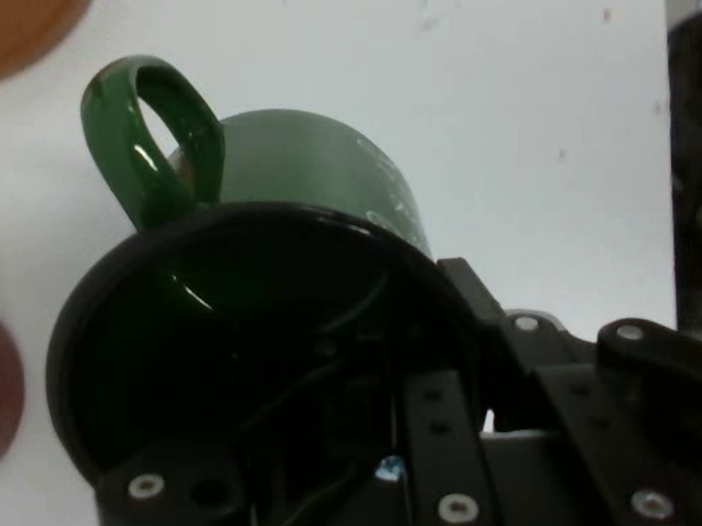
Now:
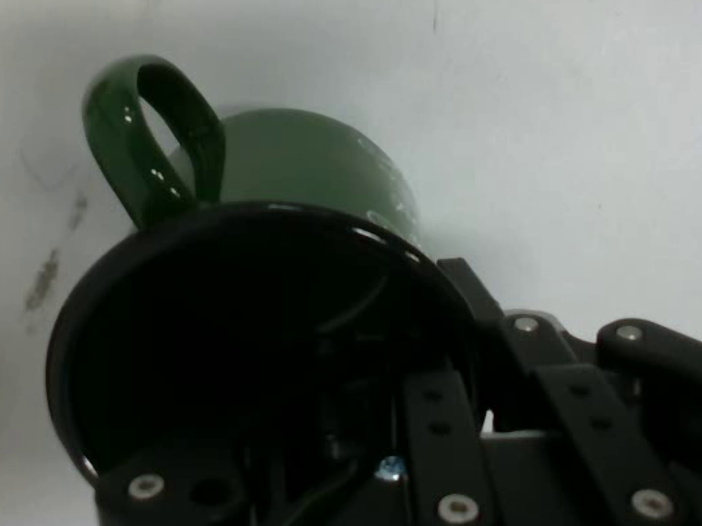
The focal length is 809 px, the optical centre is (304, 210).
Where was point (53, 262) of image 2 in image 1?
hidden
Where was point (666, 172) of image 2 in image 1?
hidden
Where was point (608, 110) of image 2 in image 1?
hidden
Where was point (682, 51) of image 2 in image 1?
[578, 313]
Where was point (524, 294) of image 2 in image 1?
hidden
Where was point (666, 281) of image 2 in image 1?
hidden
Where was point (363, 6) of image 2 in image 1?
hidden
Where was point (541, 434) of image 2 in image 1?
on the gripper
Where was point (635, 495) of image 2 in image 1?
on the gripper
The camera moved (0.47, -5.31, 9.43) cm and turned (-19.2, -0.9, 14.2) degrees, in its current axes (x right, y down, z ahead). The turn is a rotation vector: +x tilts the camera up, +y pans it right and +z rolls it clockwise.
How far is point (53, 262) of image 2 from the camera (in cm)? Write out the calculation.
Same point in image 1: hidden, so can't triangulate
Depth ≈ 24.9 cm
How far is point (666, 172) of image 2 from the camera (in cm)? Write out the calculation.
Same point in image 1: hidden, so can't triangulate
Depth ≈ 23.8 cm
